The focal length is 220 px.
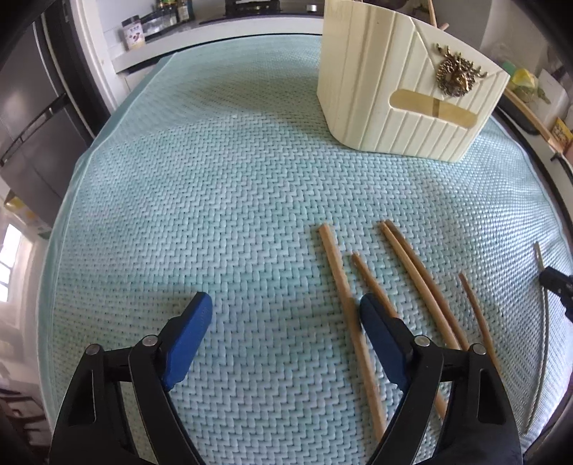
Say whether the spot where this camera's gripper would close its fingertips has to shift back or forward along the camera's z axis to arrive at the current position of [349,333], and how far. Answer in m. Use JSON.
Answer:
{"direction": "back", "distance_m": 0.020}

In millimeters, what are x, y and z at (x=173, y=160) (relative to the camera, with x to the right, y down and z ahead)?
(-98, -67, 169)

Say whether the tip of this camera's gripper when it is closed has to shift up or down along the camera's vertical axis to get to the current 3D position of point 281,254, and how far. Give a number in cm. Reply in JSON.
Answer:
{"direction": "up", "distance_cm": 2.4}

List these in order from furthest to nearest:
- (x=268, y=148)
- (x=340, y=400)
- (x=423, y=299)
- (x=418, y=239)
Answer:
1. (x=268, y=148)
2. (x=418, y=239)
3. (x=423, y=299)
4. (x=340, y=400)

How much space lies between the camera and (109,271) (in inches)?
4.86

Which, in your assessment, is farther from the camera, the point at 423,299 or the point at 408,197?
the point at 408,197

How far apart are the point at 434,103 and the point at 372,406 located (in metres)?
0.21

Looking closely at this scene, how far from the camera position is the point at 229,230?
13.9 cm

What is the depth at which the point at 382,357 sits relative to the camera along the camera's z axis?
0.08m

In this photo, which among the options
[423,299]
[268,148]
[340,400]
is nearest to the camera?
[340,400]

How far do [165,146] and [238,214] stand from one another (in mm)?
114

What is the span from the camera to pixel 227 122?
0.625 ft

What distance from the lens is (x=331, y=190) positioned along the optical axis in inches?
6.03

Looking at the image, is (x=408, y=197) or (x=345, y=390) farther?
(x=408, y=197)

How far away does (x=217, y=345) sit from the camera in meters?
0.11

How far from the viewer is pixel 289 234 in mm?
138

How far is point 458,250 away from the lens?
130 millimetres

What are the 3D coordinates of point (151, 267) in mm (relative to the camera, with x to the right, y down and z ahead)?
(-88, 20, 126)

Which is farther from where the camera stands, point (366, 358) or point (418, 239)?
point (418, 239)

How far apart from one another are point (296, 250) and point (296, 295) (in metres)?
0.03

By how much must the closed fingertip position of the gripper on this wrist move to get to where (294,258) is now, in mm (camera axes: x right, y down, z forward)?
(6, -22, 0)

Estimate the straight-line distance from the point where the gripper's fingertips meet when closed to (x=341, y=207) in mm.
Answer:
69

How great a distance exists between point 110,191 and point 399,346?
0.24 m

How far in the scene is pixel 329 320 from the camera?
113 millimetres

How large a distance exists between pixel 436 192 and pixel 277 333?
0.546 feet

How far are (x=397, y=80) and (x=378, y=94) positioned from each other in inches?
0.74

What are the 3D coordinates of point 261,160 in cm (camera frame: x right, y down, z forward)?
(-1.9, -6.0, 16.7)
